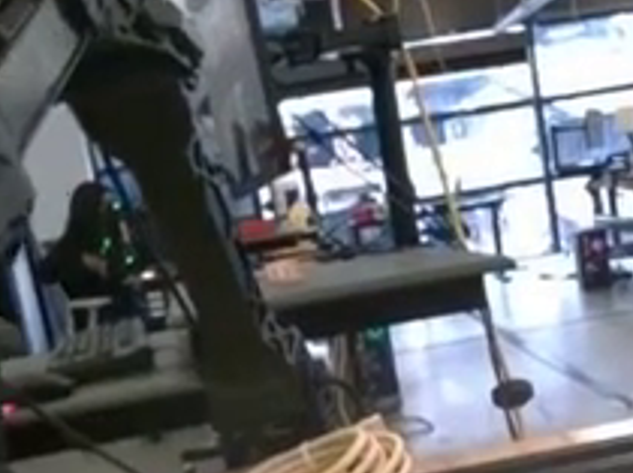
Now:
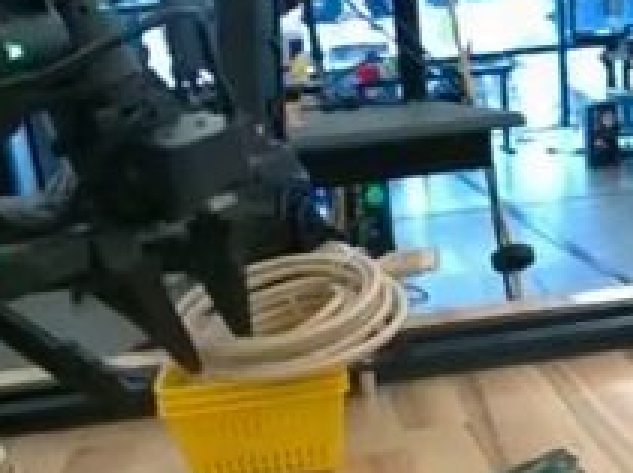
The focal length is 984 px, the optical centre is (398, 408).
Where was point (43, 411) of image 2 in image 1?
out of view
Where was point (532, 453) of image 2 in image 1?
out of view
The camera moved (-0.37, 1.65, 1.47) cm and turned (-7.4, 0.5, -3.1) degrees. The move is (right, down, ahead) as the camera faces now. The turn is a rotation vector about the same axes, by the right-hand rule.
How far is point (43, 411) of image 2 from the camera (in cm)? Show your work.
Same point in image 1: out of view, so can't triangulate
Depth ≈ 74.1 cm
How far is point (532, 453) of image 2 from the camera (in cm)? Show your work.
Same point in image 1: out of view, so can't triangulate
Depth ≈ 61.2 cm
